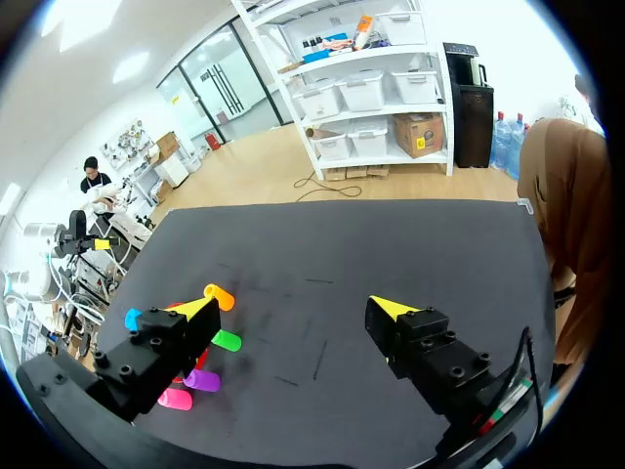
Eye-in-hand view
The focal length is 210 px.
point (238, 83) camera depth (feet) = 10.2
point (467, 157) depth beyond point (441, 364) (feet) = 3.6
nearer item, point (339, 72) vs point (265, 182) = point (339, 72)
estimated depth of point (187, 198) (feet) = 9.4
